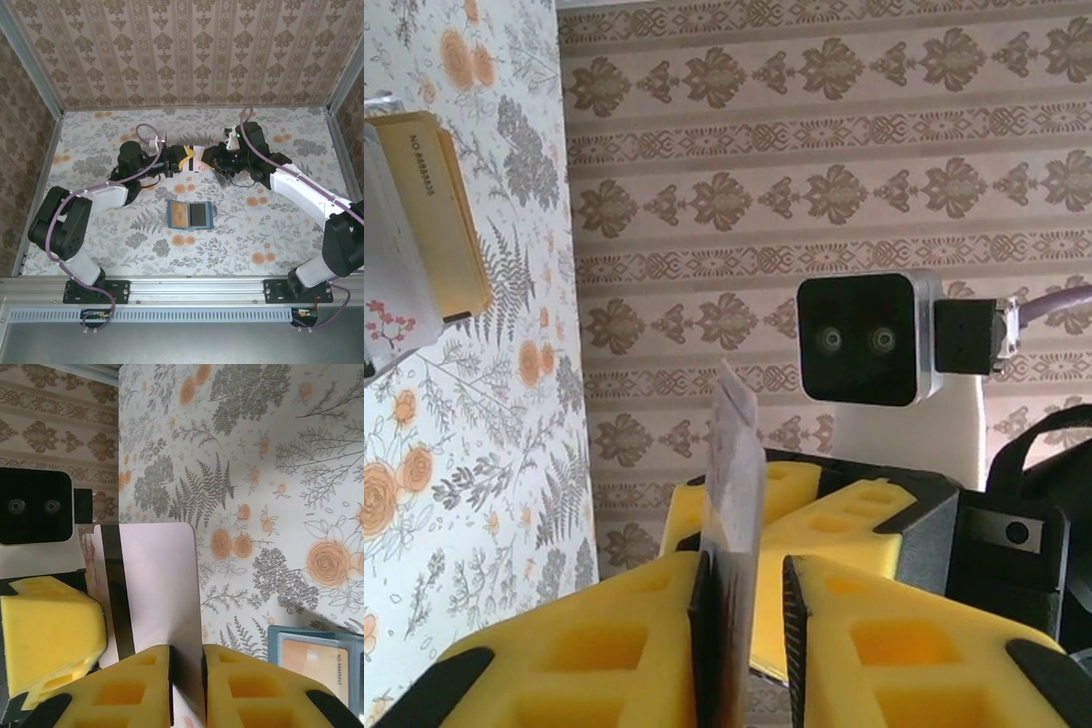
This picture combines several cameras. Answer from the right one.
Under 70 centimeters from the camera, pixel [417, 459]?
yep

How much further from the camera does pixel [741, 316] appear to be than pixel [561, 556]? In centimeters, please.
about 12.7 centimeters

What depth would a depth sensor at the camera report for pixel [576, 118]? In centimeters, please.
about 70.4 centimeters

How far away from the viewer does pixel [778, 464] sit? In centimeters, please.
about 16.9 centimeters

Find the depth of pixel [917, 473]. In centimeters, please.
about 16.5 centimeters

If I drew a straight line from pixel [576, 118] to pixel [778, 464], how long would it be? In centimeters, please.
about 65.3 centimeters

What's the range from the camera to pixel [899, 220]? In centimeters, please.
about 67.9 centimeters

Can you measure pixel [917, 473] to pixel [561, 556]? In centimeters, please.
about 49.3 centimeters

